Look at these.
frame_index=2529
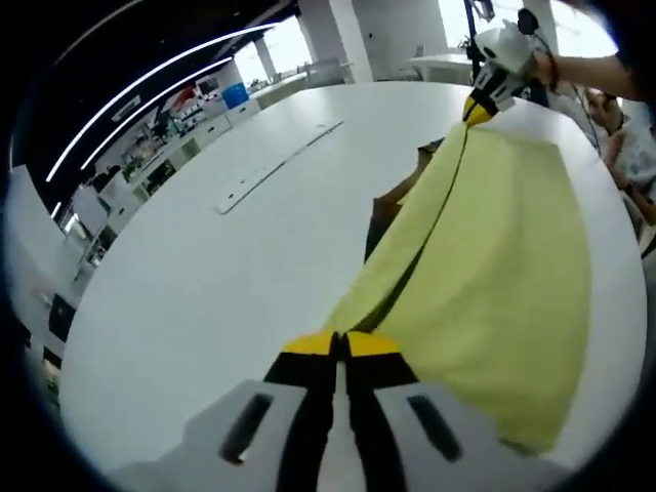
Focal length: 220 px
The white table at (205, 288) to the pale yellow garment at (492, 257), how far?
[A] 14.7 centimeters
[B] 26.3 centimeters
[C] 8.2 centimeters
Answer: B
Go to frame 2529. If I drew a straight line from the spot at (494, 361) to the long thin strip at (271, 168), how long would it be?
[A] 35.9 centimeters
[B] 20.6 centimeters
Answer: A
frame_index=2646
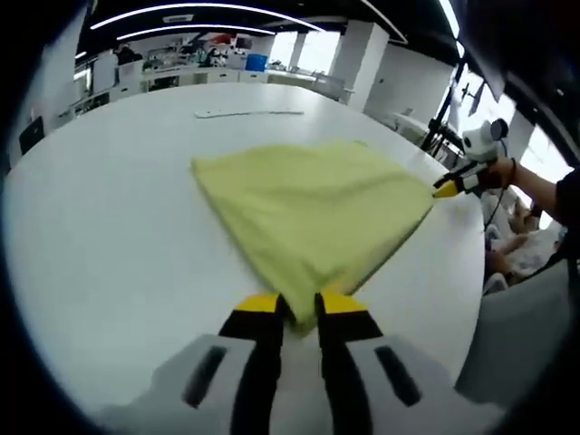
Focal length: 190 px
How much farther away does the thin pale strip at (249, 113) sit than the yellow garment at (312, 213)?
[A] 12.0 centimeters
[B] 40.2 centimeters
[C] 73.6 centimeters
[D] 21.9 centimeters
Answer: D
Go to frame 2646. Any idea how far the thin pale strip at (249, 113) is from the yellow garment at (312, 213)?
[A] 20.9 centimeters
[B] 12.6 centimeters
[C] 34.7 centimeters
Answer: C
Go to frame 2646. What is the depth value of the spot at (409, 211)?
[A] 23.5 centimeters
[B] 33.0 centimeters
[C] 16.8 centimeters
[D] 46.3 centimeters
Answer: A
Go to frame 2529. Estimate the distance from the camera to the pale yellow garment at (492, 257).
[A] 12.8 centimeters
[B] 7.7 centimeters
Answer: A
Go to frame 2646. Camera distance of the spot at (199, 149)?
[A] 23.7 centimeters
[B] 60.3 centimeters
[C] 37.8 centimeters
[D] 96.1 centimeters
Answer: A
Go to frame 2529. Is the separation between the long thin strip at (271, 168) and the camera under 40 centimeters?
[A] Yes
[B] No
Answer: A
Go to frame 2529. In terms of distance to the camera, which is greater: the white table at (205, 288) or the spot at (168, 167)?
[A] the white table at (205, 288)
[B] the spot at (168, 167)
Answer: B
